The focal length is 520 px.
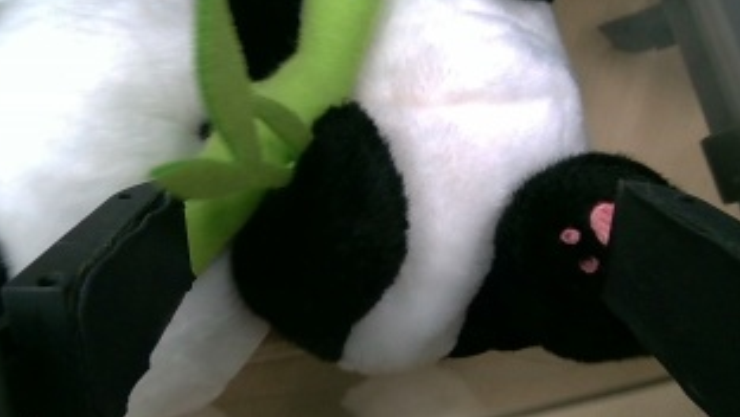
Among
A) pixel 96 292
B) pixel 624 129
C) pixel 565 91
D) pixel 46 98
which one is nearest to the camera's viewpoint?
pixel 96 292

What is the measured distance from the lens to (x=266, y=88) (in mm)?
109

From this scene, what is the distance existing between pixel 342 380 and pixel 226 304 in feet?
0.343

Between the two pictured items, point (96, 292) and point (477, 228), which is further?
point (477, 228)

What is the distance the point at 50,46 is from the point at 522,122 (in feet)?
0.355

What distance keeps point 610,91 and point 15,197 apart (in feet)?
0.775

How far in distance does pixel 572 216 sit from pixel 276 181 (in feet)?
0.209

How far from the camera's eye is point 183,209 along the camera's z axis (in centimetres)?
8.7

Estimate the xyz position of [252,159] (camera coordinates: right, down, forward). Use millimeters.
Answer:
(-22, -9, 96)

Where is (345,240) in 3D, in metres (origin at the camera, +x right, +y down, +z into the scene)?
(-0.005, 0.007, 0.109)

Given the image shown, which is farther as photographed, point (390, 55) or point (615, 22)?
point (615, 22)

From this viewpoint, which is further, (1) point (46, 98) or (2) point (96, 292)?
(1) point (46, 98)

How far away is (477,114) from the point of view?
4.75 inches

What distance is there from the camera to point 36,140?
10.1 cm

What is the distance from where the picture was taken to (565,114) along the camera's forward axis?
5.13 inches

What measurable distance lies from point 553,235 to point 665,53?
18.3 centimetres

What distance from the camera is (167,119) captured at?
0.113 meters

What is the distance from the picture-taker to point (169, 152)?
0.113 meters

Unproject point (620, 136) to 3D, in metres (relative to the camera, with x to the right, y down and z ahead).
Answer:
(0.114, -0.033, 0.237)

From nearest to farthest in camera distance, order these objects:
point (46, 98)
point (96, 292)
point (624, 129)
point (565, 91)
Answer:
point (96, 292)
point (46, 98)
point (565, 91)
point (624, 129)

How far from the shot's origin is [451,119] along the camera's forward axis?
0.119m

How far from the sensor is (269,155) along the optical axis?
0.103 meters

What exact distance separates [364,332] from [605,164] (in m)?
0.066
